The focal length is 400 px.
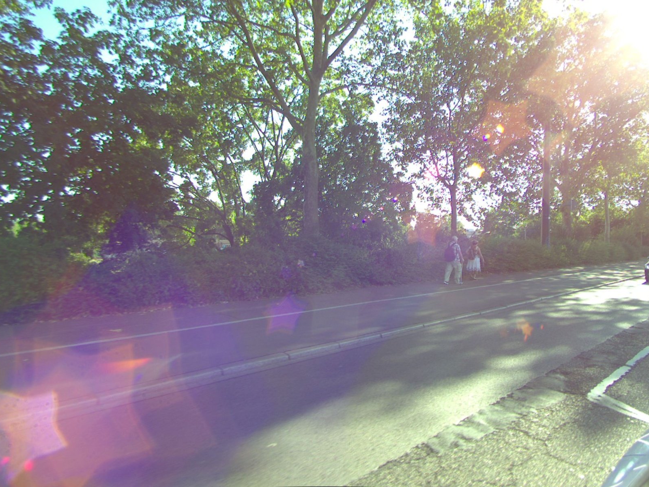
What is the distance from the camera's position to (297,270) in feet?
34.9

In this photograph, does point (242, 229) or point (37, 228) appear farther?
point (242, 229)

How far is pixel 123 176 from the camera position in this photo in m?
9.32

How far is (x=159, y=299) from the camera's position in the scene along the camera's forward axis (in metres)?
8.48

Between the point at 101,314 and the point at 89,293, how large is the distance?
0.45 metres

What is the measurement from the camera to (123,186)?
31.8 ft

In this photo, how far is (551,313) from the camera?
8.71 m

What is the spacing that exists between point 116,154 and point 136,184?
4.28ft

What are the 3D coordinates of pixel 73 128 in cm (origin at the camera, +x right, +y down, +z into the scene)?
(-572, -251, 917)

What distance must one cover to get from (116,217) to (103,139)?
198 cm

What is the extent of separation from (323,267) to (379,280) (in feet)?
8.06

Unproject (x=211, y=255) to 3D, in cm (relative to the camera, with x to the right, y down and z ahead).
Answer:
(-282, 29, 1007)

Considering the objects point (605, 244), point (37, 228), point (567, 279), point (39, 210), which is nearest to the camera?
point (39, 210)

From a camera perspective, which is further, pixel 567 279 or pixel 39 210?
pixel 567 279

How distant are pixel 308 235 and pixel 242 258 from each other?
9.76 feet

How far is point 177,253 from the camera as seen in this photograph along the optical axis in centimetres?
989

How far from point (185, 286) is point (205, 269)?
0.77 metres

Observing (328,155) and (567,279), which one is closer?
(328,155)

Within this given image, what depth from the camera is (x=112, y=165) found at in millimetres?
9120

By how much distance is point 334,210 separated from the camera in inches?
533

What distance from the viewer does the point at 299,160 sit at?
42.1ft

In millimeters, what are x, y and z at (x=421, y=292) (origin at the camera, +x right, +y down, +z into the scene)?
(2670, 1295, 11079)

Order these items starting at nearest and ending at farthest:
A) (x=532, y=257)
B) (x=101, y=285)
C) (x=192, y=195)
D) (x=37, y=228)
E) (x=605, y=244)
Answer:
(x=101, y=285), (x=37, y=228), (x=532, y=257), (x=192, y=195), (x=605, y=244)
